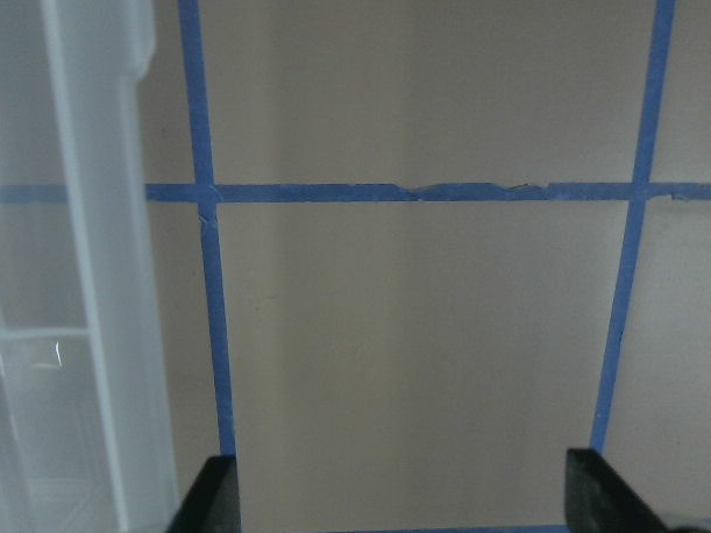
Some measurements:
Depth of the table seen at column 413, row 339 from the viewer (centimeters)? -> 32.9
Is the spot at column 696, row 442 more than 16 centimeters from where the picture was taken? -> yes
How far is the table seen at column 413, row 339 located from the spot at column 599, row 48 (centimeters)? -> 18.8
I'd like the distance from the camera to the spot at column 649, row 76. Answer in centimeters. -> 28.5
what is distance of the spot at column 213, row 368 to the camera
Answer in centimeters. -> 33.0
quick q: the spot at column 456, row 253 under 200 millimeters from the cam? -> no
